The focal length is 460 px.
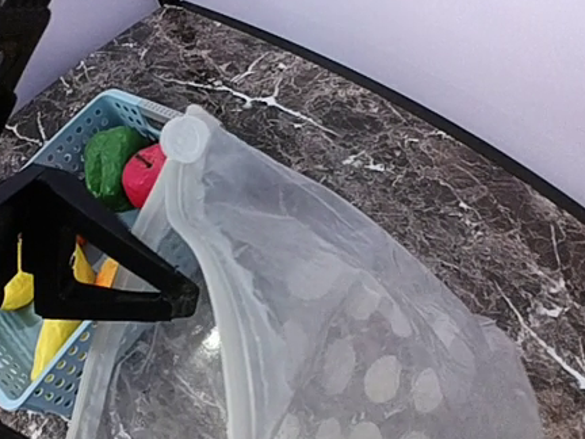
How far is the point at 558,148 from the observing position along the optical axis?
0.405 meters

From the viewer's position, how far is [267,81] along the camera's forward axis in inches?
22.16

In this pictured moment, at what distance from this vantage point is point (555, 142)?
0.404 meters

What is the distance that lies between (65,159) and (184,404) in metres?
0.295

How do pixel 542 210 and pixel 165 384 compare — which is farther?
pixel 542 210

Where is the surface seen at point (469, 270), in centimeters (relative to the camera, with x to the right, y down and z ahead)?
(15.6, 4.2, 38.8)

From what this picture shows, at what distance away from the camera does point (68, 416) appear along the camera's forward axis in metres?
0.349

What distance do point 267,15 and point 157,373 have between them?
1.655 ft

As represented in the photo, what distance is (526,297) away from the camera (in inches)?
14.37

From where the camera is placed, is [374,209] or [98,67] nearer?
[374,209]

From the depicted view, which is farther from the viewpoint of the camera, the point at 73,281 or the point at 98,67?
the point at 98,67

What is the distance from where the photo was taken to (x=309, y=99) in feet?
1.751

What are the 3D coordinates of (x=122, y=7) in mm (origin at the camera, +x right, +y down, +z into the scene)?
(-289, -383, 729)

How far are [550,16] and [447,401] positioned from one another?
0.310m

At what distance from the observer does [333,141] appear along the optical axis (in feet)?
1.609

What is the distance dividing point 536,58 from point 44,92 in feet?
2.240

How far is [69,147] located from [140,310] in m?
0.357

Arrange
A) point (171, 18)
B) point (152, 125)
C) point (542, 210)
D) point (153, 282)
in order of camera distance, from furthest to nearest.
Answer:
point (171, 18), point (152, 125), point (542, 210), point (153, 282)

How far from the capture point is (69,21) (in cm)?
66.7

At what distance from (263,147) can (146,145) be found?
12.5 cm

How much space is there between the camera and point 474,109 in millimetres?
463

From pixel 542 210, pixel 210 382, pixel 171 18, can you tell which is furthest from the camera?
pixel 171 18

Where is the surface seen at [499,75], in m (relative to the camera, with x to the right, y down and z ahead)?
(0.202, -0.140, 0.408)
